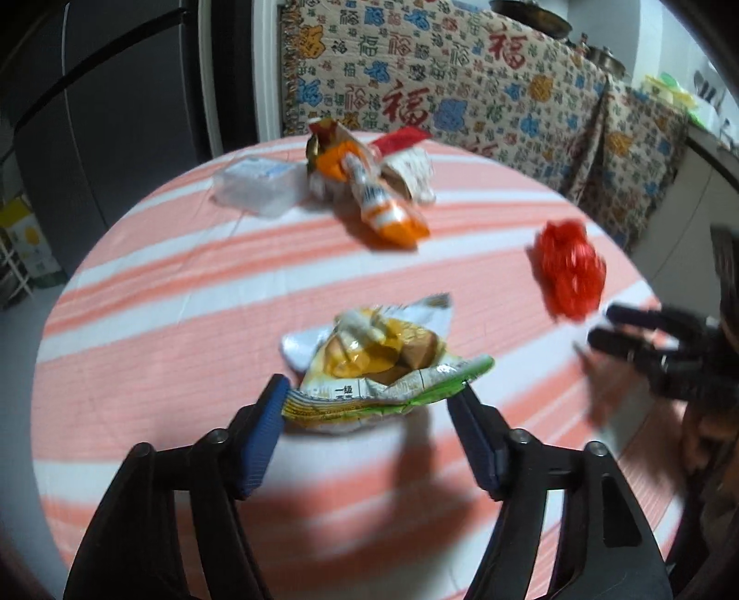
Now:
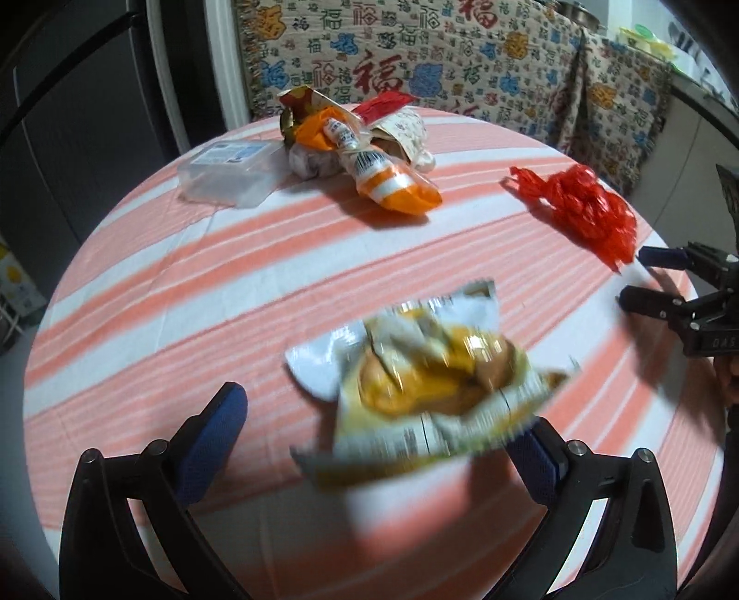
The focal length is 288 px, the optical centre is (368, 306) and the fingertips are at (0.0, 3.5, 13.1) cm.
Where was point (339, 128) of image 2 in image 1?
[354, 162]
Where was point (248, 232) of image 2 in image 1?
[267, 238]
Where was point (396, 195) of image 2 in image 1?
[390, 227]
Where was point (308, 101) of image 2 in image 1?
[332, 133]
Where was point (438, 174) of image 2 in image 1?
[438, 208]
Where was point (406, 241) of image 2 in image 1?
[394, 264]
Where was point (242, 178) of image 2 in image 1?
[268, 192]
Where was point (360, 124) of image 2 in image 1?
[372, 159]
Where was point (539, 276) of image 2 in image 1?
[506, 305]
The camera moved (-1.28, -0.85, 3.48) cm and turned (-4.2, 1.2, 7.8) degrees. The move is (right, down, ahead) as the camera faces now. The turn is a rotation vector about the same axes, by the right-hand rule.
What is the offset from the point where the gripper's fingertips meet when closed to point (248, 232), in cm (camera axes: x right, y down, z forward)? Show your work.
Same point in image 1: (267, 238)
Lens distortion: small
Without the rotation = (267, 238) rotated by (4.2, -1.2, -7.8) degrees = (248, 230)
Disparity in y = 230 - 232 = -2 px, too small to triangulate
Depth by eye ≈ 17.1 cm
Right of the camera ≈ -7.8 cm
Down from the camera ≈ -4.8 cm
From the fingertips = (right, down, depth) - fingertips = (-7.8, -4.8, 17.1) - (0.0, 3.5, 13.1) = (-7.8, -8.3, 4.0) cm
Is that point where the fingertips would close? no
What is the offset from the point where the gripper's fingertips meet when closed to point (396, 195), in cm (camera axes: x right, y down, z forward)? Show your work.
Same point in image 1: (390, 227)
Lens distortion: small
Without the rotation = (390, 227) rotated by (4.2, -1.2, -7.8) degrees = (372, 202)
Disparity in x = 372 - 396 = -24 px
Pixels from centre = 372 - 368 = 4 px
Depth = (focal length × move right - pixels from centre × move ahead) / disparity = (288 × (-1.28) - 4 × 3.48) / (-24) = (-368.64 - 13.92) / (-24) = -382.56 / (-24) = 15.9 cm
Right of the camera ≈ 1.6 cm
Down from the camera ≈ -6.5 cm
From the fingertips = (right, down, depth) - fingertips = (1.6, -6.5, 15.9) - (0.0, 3.5, 13.1) = (1.6, -10.0, 2.8) cm
Is that point where the fingertips would close? no
